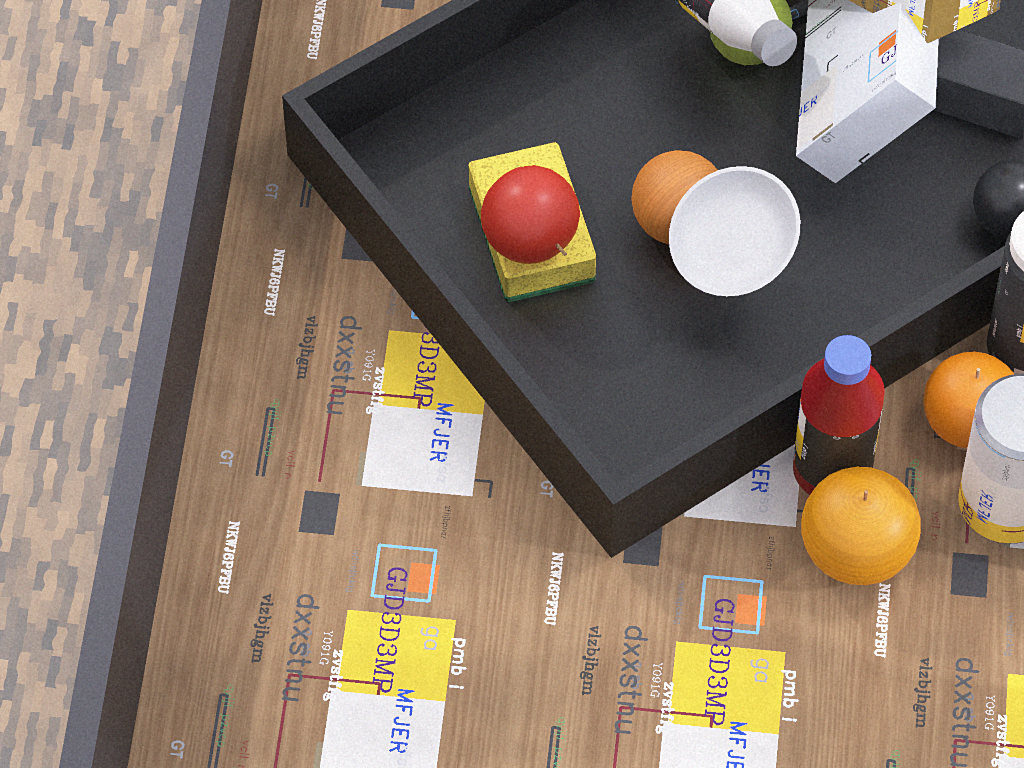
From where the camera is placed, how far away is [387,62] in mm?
2762

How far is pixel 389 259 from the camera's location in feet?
8.901

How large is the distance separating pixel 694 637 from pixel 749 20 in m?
0.444

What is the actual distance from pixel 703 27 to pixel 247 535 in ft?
1.735

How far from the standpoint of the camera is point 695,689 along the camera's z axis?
2.578 meters

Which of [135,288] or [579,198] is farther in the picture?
[135,288]

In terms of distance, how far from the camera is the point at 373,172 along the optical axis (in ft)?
9.138

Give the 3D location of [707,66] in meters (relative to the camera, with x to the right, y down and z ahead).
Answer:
(0.142, -0.231, 2.832)

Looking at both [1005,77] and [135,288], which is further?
[135,288]

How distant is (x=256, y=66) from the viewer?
9.306 ft

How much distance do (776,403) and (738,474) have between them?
0.073m

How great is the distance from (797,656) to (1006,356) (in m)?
0.265

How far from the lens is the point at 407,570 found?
8.609ft

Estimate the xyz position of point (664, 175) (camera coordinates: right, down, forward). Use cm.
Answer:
(10.6, -14.5, 270.6)

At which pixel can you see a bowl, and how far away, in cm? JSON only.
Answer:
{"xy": [734, 231], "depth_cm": 269.3}

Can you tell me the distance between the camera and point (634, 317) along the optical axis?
2.722m

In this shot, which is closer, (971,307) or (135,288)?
(971,307)

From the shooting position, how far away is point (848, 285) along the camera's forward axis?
2.736 metres
